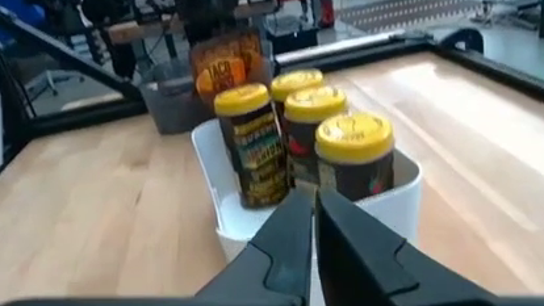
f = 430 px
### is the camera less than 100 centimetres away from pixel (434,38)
Yep.

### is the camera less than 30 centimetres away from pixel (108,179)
Nope.

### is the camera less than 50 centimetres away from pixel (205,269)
Yep.

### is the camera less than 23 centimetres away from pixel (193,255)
Nope.

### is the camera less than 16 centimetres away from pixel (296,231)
Yep.

